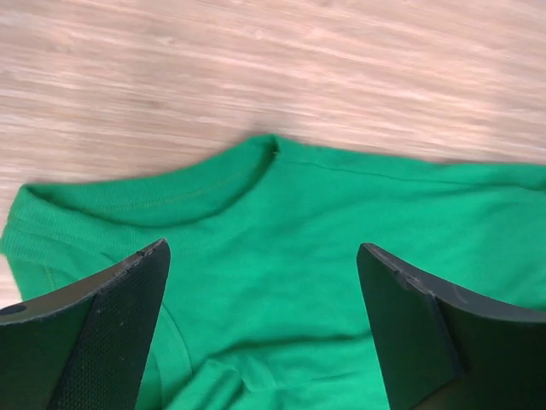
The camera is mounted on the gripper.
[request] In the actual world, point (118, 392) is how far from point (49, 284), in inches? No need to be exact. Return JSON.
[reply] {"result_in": 7}
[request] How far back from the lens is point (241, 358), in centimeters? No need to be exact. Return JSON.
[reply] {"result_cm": 27}
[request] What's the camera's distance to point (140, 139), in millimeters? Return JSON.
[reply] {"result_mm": 240}
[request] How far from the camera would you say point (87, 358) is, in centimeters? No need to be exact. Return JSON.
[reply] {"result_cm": 8}
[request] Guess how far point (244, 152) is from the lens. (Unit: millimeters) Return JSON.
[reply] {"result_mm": 256}
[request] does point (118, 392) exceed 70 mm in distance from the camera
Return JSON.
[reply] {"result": true}
